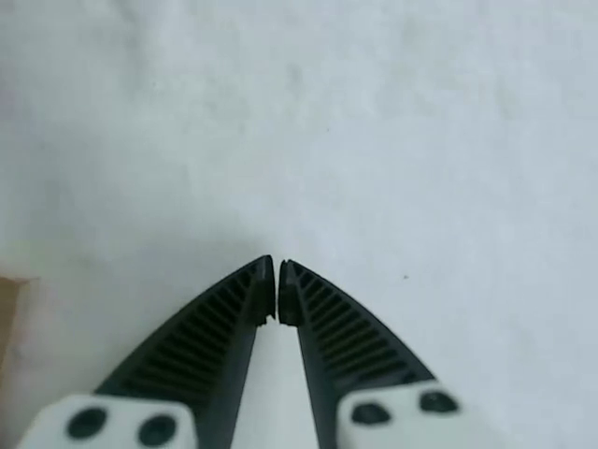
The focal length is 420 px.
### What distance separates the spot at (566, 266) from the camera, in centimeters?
17.2 cm

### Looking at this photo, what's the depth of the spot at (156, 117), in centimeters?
14.0 cm

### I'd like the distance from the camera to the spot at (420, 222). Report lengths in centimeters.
15.9 cm

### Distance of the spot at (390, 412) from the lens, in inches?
3.0 in

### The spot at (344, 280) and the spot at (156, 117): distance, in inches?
3.3 in

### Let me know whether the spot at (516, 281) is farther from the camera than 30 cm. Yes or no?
no

